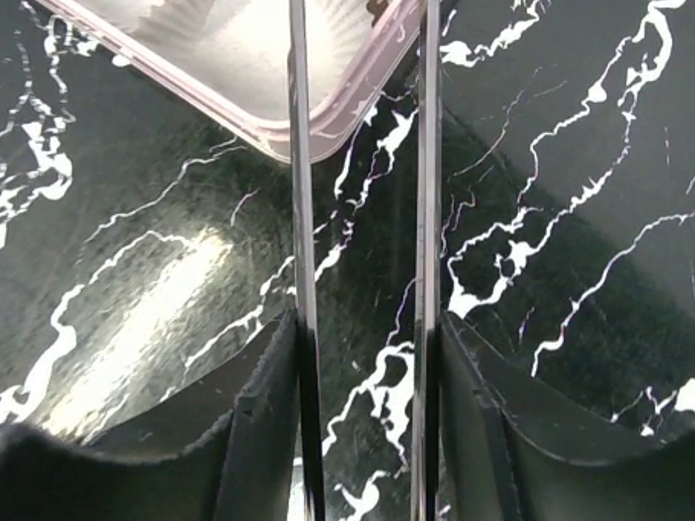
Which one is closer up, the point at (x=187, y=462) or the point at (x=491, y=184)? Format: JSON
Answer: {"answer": "point at (x=187, y=462)"}
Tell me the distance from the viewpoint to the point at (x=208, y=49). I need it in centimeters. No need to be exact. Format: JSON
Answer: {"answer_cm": 22}
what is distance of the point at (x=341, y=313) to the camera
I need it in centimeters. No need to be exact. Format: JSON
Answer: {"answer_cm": 23}
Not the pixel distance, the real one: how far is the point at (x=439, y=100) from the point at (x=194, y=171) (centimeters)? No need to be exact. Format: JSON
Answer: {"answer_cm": 10}
